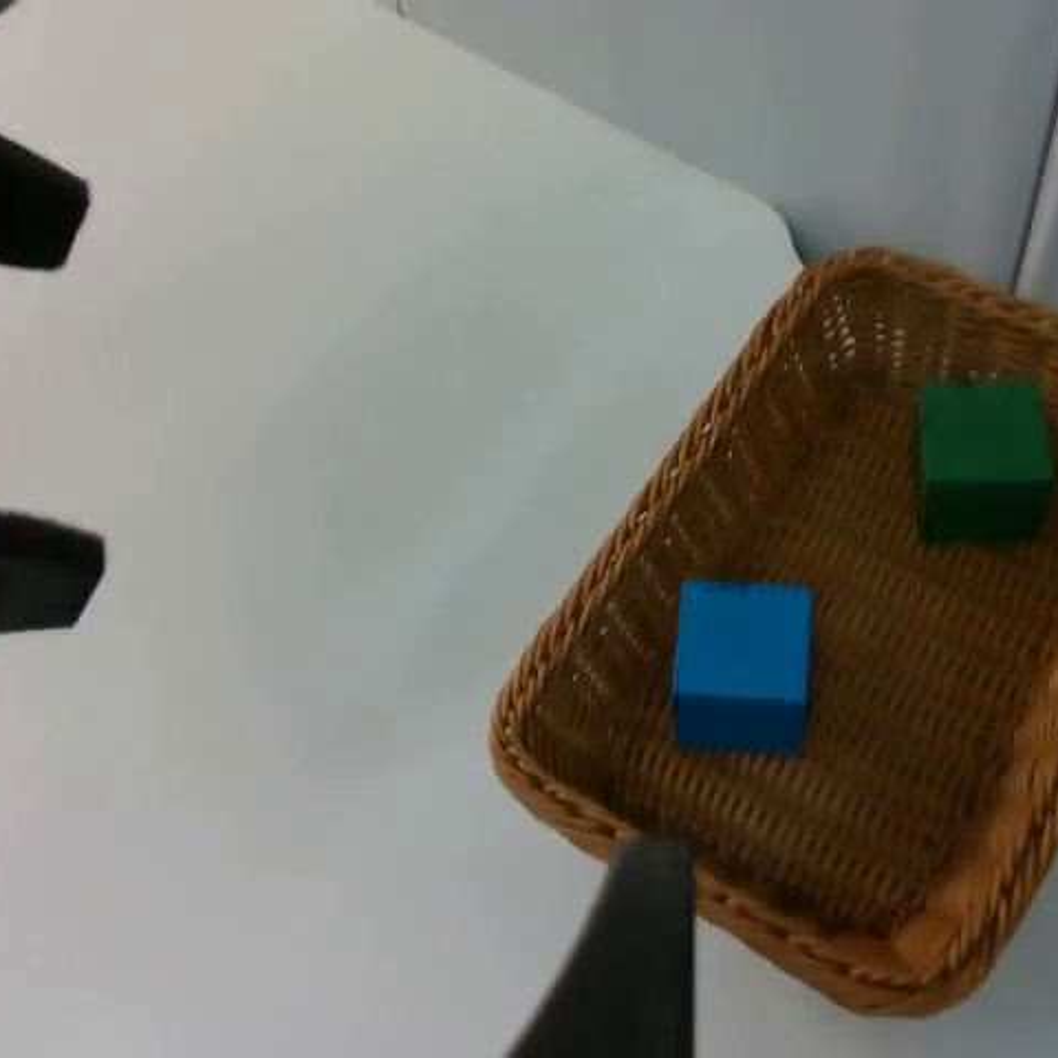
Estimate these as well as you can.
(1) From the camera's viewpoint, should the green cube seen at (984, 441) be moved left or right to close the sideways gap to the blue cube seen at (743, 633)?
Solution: Left.
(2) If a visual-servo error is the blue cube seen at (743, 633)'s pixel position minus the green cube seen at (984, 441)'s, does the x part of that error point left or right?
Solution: Left.
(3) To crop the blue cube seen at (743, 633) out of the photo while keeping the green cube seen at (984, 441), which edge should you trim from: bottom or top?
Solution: Bottom.
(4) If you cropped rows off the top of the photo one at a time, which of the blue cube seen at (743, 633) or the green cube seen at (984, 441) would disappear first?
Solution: The green cube.
